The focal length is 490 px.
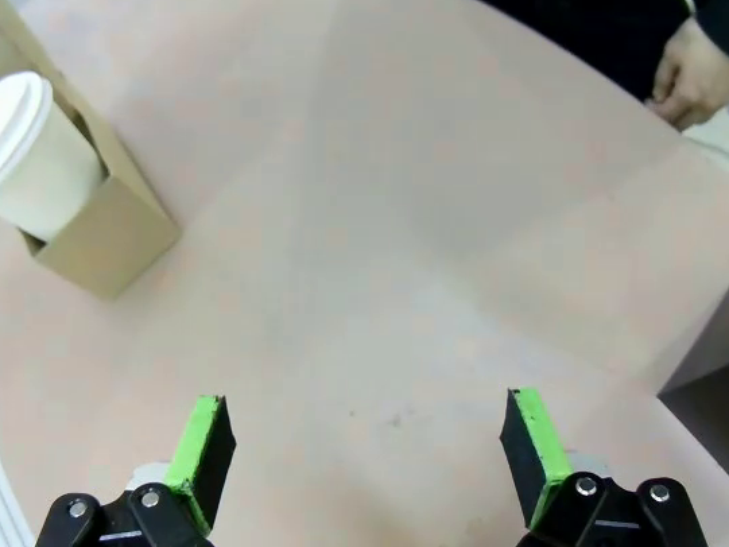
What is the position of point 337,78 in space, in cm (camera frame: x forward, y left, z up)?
(39.7, 2.2, 16.6)

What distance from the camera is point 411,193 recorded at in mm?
343

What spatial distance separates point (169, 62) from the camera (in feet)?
1.482

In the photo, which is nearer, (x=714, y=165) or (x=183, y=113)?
(x=714, y=165)

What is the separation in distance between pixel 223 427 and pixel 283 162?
0.909 ft

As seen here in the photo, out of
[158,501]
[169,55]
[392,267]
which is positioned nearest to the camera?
[158,501]

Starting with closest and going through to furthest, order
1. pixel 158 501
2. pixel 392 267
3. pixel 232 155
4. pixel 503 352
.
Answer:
1. pixel 158 501
2. pixel 503 352
3. pixel 392 267
4. pixel 232 155

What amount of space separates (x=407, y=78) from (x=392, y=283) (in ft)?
0.588

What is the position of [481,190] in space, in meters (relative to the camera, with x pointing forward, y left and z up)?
(0.334, -0.082, 0.058)

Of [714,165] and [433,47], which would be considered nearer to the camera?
[714,165]

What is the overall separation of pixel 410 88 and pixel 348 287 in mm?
175

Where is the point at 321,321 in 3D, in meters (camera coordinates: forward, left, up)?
(0.320, 0.028, -0.031)

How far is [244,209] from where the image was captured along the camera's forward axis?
36.4cm

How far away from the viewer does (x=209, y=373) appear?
0.320 metres

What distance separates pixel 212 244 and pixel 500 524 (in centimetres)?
27.7

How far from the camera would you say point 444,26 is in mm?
401

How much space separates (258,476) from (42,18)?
74.9cm

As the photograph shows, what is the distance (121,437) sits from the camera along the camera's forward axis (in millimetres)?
313

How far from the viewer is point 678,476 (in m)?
0.241

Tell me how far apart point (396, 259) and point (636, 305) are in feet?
0.537

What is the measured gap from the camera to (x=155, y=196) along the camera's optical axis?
38.6 centimetres

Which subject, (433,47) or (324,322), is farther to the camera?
(433,47)

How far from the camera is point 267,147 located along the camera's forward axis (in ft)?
1.253
